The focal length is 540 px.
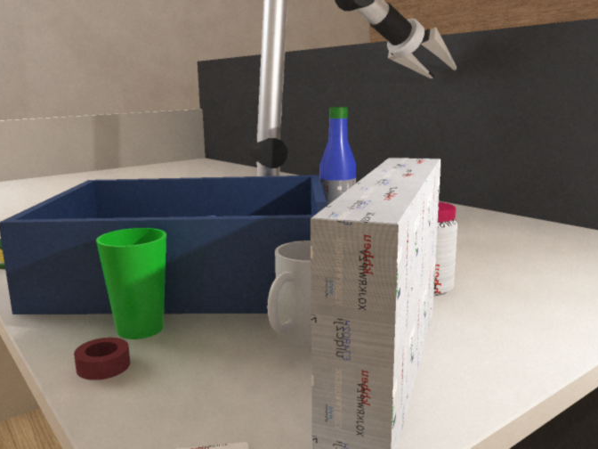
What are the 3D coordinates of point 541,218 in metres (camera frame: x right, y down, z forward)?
(0.470, -0.011, 1.092)

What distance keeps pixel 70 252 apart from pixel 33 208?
0.388ft

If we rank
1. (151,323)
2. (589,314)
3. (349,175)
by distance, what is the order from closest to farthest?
(151,323) → (589,314) → (349,175)

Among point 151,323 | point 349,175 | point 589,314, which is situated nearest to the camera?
point 151,323

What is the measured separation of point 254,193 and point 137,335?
1.254 feet

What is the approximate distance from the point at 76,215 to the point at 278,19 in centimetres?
50.1

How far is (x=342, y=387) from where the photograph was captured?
384mm

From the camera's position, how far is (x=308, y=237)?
64.1 centimetres

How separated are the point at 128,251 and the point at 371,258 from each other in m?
0.305

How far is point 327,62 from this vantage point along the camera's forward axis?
147.7cm

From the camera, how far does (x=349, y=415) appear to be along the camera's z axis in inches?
15.28

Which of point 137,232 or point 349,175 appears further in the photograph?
point 349,175

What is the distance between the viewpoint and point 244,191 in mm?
917

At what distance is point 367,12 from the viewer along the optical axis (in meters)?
1.022

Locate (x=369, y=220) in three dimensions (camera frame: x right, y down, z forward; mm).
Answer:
(45, -3, 352)

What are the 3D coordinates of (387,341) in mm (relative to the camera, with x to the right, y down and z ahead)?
(58, 78, 365)

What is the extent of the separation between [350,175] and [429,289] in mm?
348

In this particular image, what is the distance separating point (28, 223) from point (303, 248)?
1.088 ft

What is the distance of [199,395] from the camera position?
0.488 metres

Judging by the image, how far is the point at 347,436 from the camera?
39.3 cm

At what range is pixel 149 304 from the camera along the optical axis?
59.0 centimetres

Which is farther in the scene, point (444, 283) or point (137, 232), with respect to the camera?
point (444, 283)
